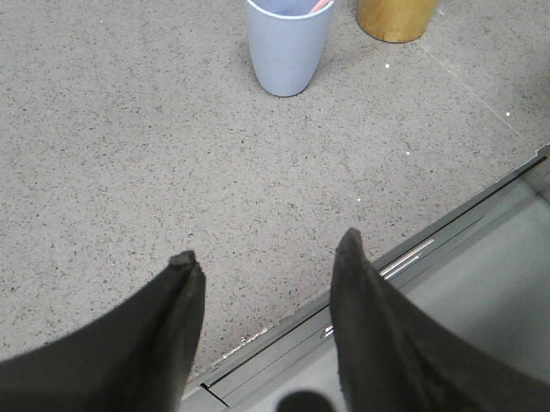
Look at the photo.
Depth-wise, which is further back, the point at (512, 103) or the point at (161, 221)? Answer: I'd go with the point at (512, 103).
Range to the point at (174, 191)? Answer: I'd estimate 37.0 cm.
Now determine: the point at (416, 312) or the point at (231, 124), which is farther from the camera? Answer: That would be the point at (231, 124).
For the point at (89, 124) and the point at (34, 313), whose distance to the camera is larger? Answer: It's the point at (89, 124).
